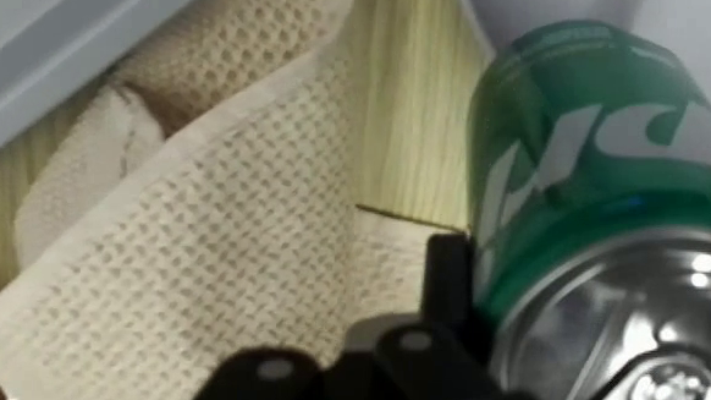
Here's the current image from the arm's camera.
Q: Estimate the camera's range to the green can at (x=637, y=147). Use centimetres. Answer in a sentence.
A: The green can at (x=637, y=147) is at a depth of 14.2 cm.
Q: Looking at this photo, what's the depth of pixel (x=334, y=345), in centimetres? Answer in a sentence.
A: The depth of pixel (x=334, y=345) is 26.0 cm.
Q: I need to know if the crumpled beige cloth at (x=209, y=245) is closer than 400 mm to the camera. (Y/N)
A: Y
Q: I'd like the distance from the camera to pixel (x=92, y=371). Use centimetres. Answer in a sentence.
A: The camera sees pixel (x=92, y=371) at a depth of 24.2 cm.
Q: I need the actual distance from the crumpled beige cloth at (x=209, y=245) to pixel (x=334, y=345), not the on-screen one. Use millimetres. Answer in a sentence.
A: Measured in 3D, the distance from the crumpled beige cloth at (x=209, y=245) to pixel (x=334, y=345) is 51 mm.
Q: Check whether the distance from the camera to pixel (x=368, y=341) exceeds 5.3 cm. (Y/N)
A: Y
